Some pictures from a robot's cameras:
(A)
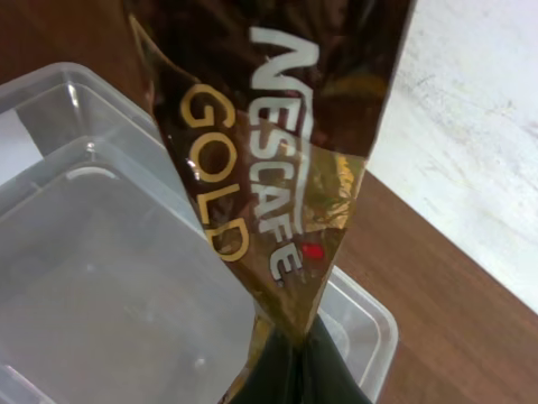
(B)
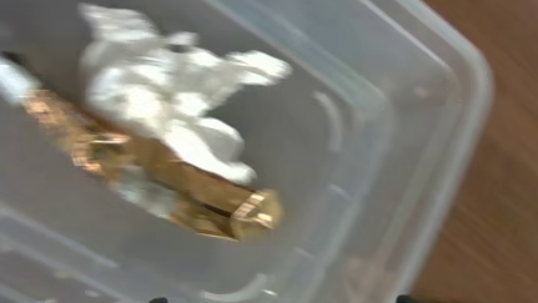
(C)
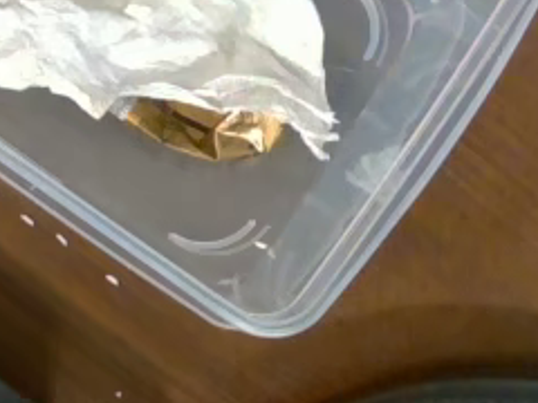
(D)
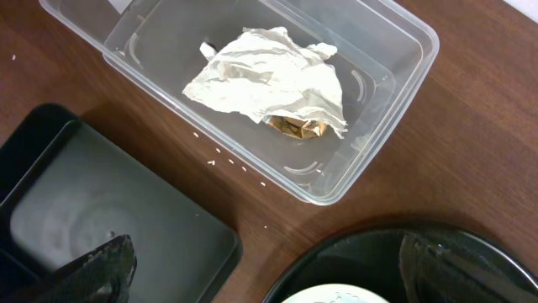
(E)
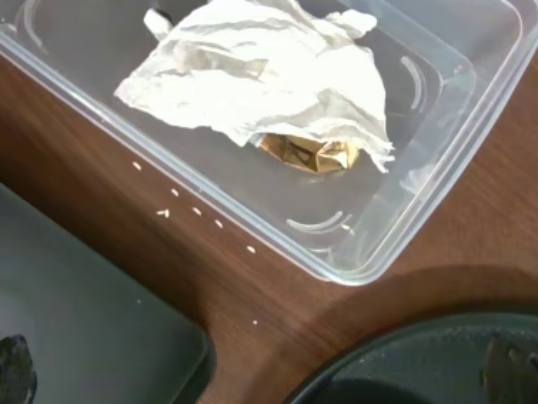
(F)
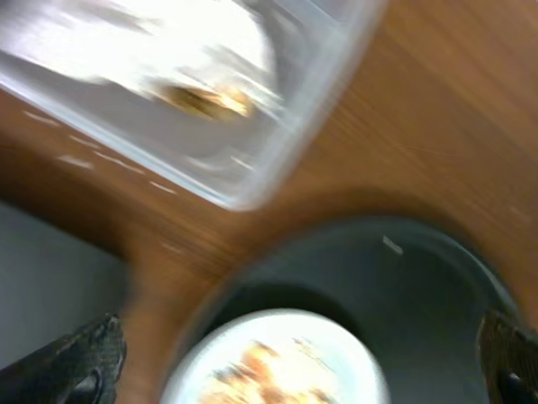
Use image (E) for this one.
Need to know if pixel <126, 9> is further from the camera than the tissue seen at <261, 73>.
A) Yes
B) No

A

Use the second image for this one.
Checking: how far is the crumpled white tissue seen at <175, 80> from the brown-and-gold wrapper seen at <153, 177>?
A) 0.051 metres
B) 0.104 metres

A

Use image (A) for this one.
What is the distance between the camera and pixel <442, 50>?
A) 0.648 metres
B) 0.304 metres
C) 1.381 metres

B

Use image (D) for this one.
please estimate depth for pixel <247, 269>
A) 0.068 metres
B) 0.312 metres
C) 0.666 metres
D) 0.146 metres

B

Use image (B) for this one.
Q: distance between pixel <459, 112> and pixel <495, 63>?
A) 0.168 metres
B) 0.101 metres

A

